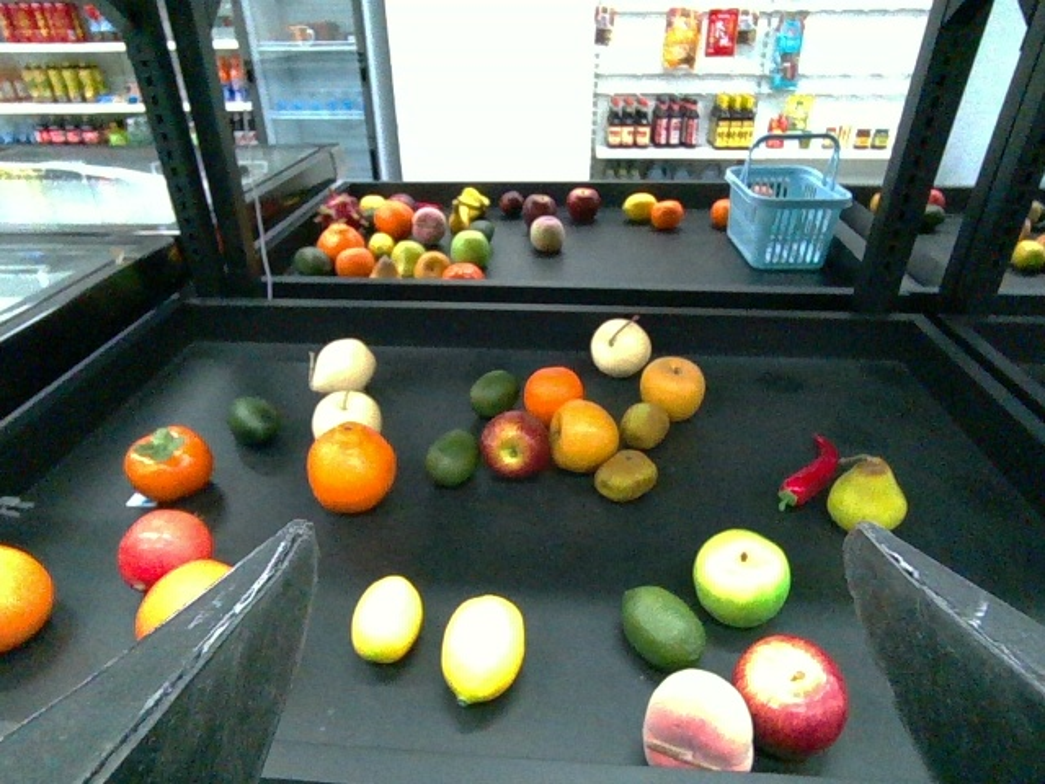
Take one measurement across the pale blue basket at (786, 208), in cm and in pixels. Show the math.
Actual size ≈ 23.0 cm
Opposite edges: (730, 202), (849, 202)
Size in pixels = 849 − 730 = 119 px
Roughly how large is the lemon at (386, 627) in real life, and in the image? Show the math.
Actual size ≈ 7.3 cm
Opposite edges: (386, 577), (386, 662)
Size in pixels = 662 − 577 = 85 px
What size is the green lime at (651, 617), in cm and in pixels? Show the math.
Actual size ≈ 8.1 cm
Opposite edges: (626, 592), (696, 662)
Size in pixels = √((696 − 626)² + (662 − 592)²) = 99 px
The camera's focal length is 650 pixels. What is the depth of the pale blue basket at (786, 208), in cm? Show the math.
Depth = focal length × actual size ÷ size in pixels = 650 × 23.0 ÷ 119 = 125.6 cm
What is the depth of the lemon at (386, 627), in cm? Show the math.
Depth = focal length × actual size ÷ size in pixels = 650 × 7.3 ÷ 85 = 55.8 cm
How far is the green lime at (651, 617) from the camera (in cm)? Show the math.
Depth = focal length × actual size ÷ size in pixels = 650 × 8.1 ÷ 99 = 53.2 cm
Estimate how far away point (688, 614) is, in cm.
54.7
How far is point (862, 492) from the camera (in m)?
0.655
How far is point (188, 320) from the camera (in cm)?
105.8
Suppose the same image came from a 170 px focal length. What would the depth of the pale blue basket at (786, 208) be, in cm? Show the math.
Depth = focal length × actual size ÷ size in pixels = 170 × 23.0 ÷ 119 = 32.9 cm
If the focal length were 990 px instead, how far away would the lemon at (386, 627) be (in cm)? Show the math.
Depth = focal length × actual size ÷ size in pixels = 990 × 7.3 ÷ 85 = 85.0 cm
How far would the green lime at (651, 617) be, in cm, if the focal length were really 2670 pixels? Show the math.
Depth = focal length × actual size ÷ size in pixels = 2670 × 8.1 ÷ 99 = 218.5 cm
